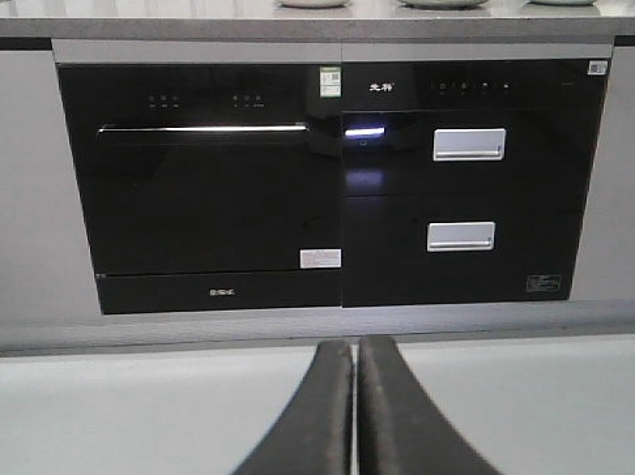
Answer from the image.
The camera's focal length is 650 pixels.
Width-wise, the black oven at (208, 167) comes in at 57 cm.
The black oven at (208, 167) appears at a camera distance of 144 cm.
